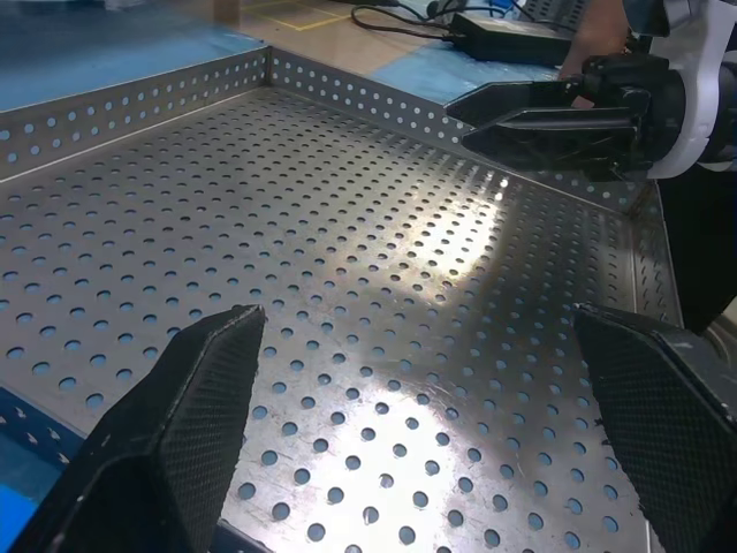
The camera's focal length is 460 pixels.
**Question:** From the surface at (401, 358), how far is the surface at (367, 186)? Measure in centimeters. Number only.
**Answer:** 18.0

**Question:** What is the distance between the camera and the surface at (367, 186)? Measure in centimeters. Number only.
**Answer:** 37.0

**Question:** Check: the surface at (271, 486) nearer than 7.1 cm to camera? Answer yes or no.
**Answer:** No.

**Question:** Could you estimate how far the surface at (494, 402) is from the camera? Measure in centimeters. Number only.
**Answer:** 22.5

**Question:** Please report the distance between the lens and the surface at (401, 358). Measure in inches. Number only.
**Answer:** 9.3

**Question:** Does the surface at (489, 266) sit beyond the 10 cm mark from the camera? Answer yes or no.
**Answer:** Yes.

